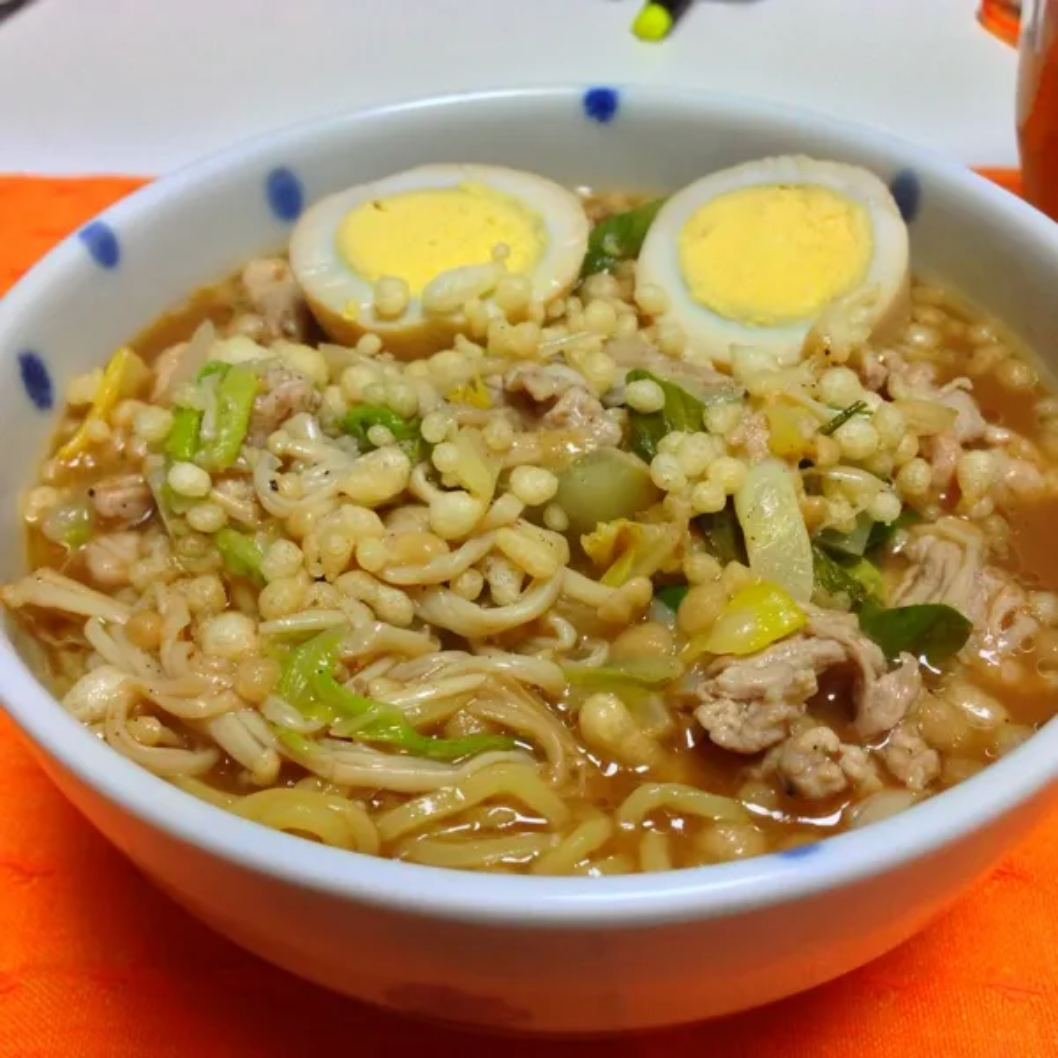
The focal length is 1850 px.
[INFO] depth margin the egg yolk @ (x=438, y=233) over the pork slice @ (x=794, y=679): 66 mm.
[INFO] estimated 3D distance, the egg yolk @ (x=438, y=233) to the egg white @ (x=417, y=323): 22 mm.
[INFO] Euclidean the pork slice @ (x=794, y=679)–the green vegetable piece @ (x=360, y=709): 64 mm.
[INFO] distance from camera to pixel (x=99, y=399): 321 mm.
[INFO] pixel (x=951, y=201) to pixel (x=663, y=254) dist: 52 mm.
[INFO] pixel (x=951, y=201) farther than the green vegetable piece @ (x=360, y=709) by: 59 mm.
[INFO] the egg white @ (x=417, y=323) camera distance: 325 mm.
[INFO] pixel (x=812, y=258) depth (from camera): 330 mm.
